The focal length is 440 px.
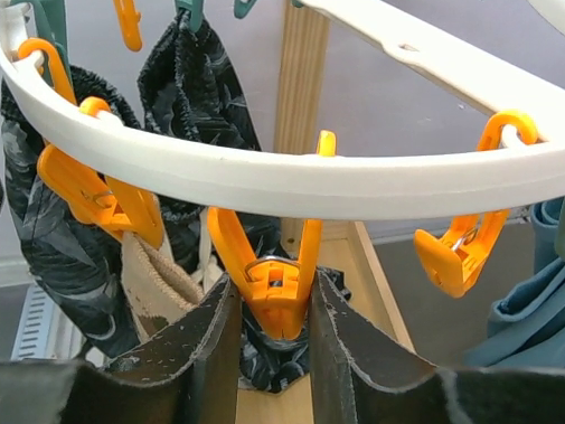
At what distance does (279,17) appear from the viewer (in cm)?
47.7

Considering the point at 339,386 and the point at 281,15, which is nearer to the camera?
the point at 339,386

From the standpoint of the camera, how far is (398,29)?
0.167m

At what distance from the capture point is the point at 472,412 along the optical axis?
3.2 centimetres

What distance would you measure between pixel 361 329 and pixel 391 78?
54.4 centimetres

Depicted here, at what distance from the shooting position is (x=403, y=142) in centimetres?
65.6

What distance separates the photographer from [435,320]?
1.950 feet

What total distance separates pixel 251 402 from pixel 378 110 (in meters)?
0.414

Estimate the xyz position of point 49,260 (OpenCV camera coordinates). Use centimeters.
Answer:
(-17.3, 3.6, 32.5)

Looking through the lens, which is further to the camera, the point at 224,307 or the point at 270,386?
the point at 270,386

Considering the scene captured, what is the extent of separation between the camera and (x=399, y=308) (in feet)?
1.999

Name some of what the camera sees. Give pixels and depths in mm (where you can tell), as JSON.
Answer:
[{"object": "orange peg", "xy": [271, 274], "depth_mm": 137}, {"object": "hanger", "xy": [377, 179]}]

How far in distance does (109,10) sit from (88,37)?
3.7 cm

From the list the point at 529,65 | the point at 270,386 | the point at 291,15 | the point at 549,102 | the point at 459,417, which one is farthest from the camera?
the point at 529,65

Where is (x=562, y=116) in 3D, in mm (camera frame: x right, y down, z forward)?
(83, -28, 128)

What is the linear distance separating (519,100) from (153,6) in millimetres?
435

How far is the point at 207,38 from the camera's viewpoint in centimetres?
37.7

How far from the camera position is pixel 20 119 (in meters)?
0.277
